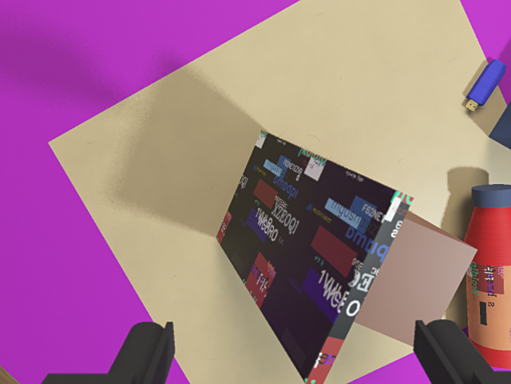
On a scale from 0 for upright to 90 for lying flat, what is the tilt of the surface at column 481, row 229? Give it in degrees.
32
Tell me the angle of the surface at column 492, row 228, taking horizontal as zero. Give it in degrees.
36
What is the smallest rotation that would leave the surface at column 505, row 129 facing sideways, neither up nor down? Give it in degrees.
0
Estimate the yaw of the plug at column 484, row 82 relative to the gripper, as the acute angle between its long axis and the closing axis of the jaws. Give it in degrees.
58
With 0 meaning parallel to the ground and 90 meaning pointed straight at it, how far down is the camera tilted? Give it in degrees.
82
